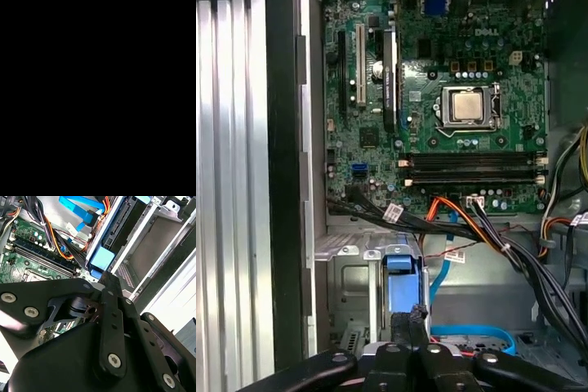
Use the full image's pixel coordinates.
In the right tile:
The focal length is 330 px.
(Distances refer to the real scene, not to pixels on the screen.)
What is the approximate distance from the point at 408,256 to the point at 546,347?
0.243 meters

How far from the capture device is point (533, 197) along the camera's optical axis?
0.361 metres

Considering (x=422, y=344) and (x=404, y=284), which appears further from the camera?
(x=404, y=284)

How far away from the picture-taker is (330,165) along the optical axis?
0.355 m

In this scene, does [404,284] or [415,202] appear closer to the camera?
[404,284]

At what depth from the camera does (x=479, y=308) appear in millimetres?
379

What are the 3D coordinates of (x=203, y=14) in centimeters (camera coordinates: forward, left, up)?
(37.8, 22.4, 21.5)

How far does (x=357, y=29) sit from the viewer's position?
1.148 feet

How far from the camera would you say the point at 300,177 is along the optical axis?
20.9cm

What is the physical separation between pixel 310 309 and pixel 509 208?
0.245m

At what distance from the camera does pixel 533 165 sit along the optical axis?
358 mm

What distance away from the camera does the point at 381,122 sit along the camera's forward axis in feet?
1.181

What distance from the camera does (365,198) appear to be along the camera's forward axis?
11.95 inches

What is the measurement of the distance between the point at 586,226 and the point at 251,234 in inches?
13.95

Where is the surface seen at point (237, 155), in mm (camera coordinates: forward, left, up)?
(381, 184, 49)

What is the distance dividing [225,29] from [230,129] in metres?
0.119

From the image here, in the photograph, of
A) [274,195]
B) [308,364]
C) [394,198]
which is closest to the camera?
[308,364]
